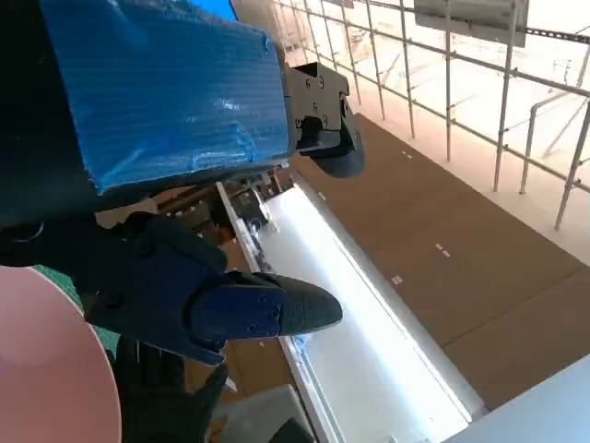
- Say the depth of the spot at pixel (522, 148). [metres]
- 2.790 m
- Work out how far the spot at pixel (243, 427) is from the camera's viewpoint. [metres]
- 1.364 m
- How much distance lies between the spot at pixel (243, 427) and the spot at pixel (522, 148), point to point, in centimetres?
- 278.7 cm
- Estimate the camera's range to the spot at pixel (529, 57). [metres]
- 2.522 m
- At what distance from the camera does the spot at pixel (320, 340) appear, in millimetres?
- 2167 mm
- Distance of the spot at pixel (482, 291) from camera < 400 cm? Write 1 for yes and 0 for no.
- 1
